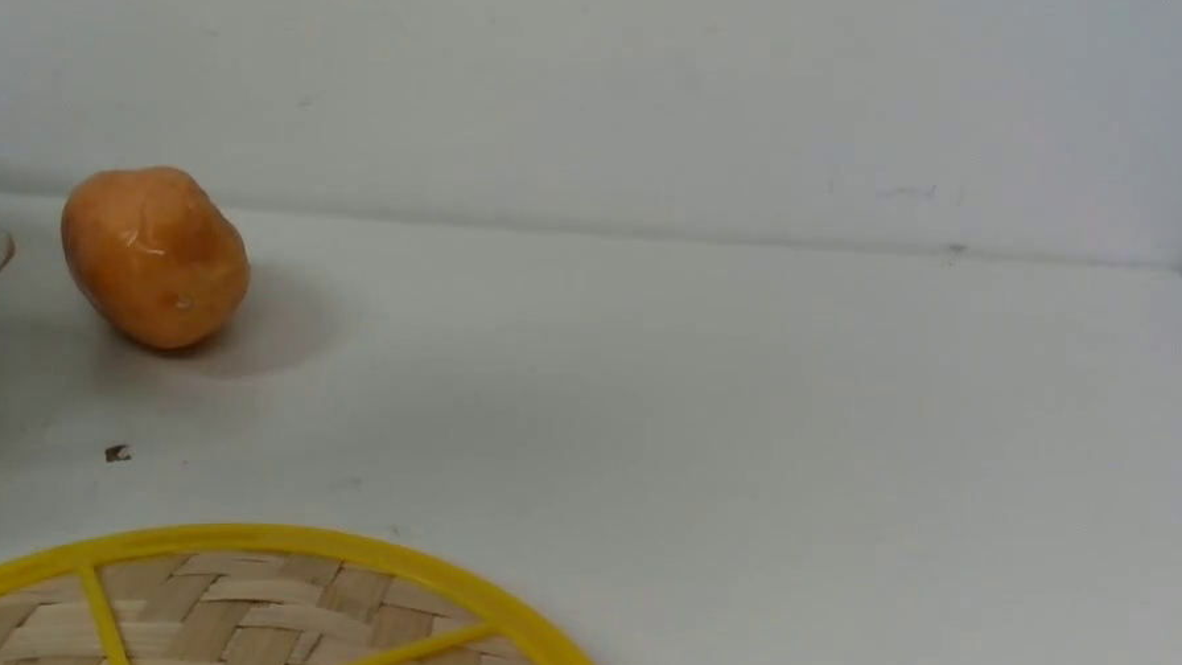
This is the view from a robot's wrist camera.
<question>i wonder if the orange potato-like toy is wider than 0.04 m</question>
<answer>yes</answer>
